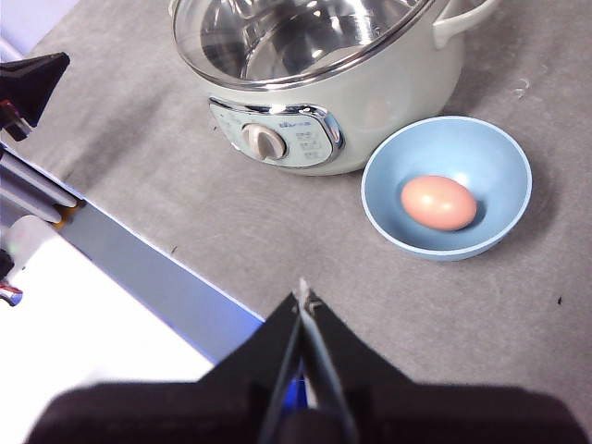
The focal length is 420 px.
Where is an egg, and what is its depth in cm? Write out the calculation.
Location: (437, 201)
Endpoints: (401, 203), (475, 203)
Apparent size = 475 − 401 = 74 px
Physical size ≈ 5.6 cm
Depth = focal length × physical size ÷ apparent size = 420 × 5.6 ÷ 74 = 31.8 cm
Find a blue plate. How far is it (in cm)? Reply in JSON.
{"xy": [467, 150], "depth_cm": 34.4}
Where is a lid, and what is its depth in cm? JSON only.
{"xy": [241, 43], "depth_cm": 43.1}
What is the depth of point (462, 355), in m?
0.302
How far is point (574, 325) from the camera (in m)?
0.290
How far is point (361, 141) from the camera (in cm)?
35.0
